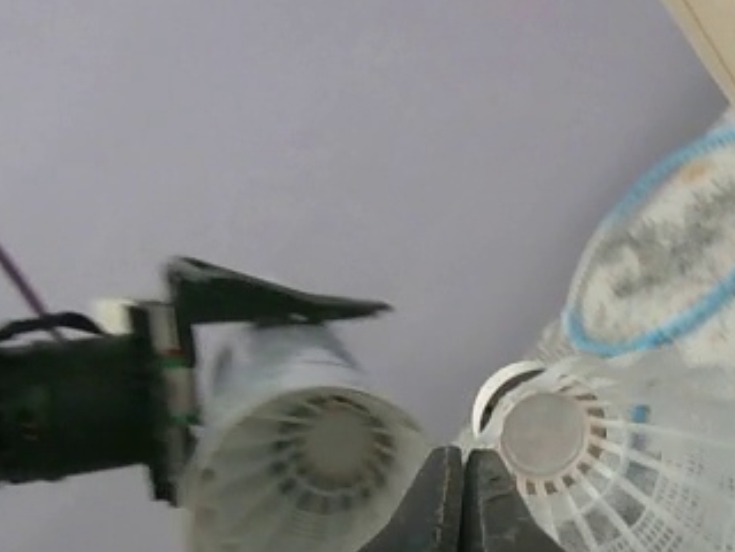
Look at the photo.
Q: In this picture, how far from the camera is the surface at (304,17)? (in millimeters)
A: 735mm
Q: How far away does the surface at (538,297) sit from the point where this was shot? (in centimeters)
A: 81.3cm
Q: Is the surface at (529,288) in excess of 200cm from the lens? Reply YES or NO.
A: NO
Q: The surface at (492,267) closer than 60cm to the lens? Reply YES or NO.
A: NO
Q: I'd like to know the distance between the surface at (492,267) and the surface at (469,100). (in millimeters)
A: 146mm
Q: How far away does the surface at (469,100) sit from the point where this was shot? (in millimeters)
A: 777mm
